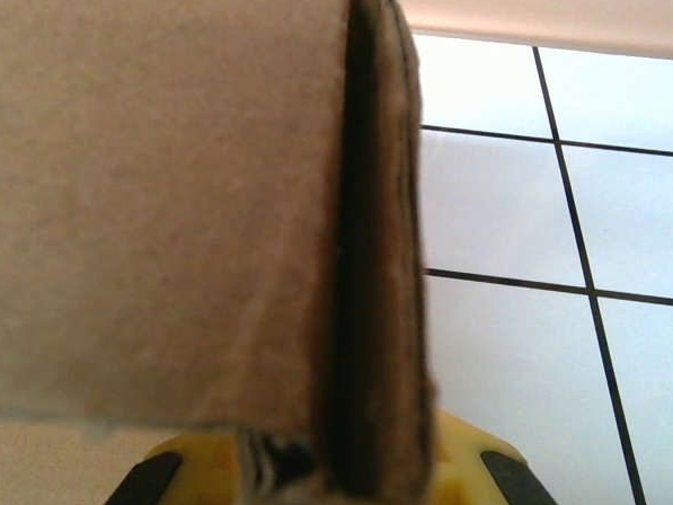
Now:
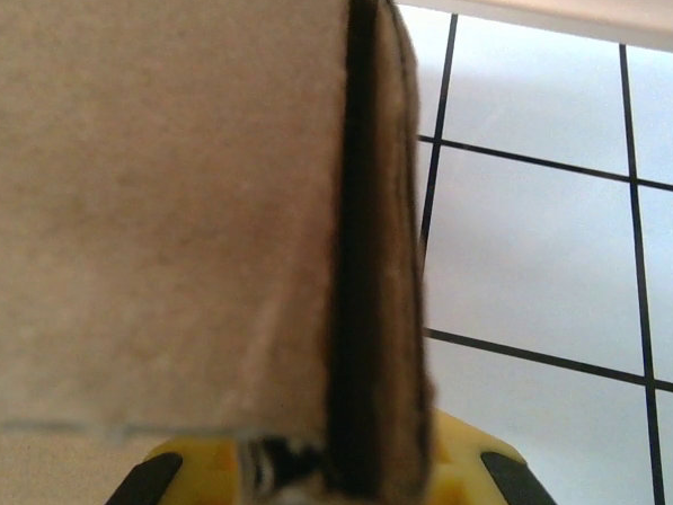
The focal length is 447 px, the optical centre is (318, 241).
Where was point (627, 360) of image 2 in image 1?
[570, 276]
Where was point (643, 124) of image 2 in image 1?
[559, 101]
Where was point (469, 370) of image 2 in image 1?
[433, 294]
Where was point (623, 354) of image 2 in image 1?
[567, 272]
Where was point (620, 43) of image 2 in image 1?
[533, 46]
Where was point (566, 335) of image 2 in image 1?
[515, 260]
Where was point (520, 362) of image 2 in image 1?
[477, 284]
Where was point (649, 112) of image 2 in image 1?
[563, 92]
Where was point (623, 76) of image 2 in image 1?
[538, 68]
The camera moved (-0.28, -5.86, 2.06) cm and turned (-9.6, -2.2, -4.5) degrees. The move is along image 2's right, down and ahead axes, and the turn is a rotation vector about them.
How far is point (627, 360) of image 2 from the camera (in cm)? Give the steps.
Match in image 1: (570, 276)
Lens distortion: small
Without the rotation = (570, 276) rotated by (9.6, 2.2, 4.5) degrees = (592, 222)
Shift in y = 222 - 360 = -138 px
Pixels from centre = 222 - 241 = -19 px
Depth = (focal length * move down - pixels from centre * move ahead) / shift = (447 * (-5.86) - (-19) * 2.06) / (-138) = (-2619.42 - (-39.14)) / (-138) = -2580.28 / (-138) = 18.7 cm
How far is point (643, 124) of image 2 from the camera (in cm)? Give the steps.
Match in image 1: (559, 101)
Lens distortion: small
Without the rotation = (559, 101) rotated by (9.6, 2.2, 4.5) degrees = (613, 32)
Shift in y = 32 - 124 = -92 px
Pixels from centre = 32 - 241 = -209 px
Depth = (focal length * move down - pixels from centre * move ahead) / shift = (447 * (-5.86) - (-209) * 2.06) / (-92) = (-2619.42 - (-430.54)) / (-92) = -2188.88 / (-92) = 23.8 cm
